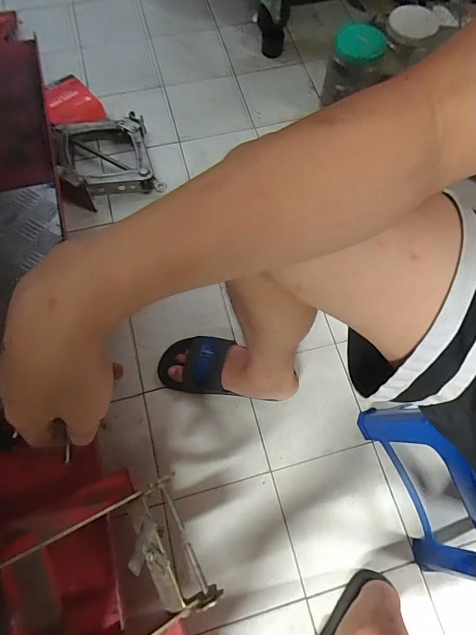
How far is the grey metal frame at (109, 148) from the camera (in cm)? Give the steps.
Endpoints: (58, 169), (148, 151)
Real size: about 21.4 cm
Size in pixels = sqrt((148 - 58)^2 + (169 - 151)^2) = 92 px
Focal length: about 370 px
Depth = focal length * real size / size in pixels = 370 * 21.4 / 92 = 86.1 cm
